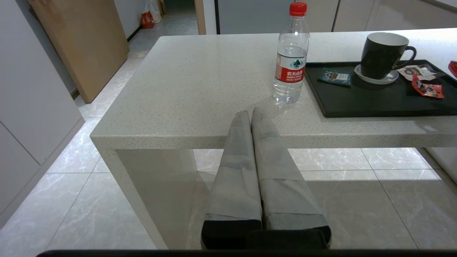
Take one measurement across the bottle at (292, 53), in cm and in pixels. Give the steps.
Real span ≈ 6.1 cm
Edge pixels: (276, 51), (306, 56)
Apparent span = √((306 − 276)² + (56 − 51)²) = 30 px
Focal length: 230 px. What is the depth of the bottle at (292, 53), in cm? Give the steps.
Depth = focal length × real span / apparent span = 230 × 6.1 / 30 = 46.8 cm
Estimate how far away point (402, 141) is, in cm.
47.3
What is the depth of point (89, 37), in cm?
216.6
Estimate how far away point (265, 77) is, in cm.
65.1
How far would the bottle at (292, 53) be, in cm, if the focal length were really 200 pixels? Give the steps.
Depth = focal length × real span / apparent span = 200 × 6.1 / 30 = 40.7 cm
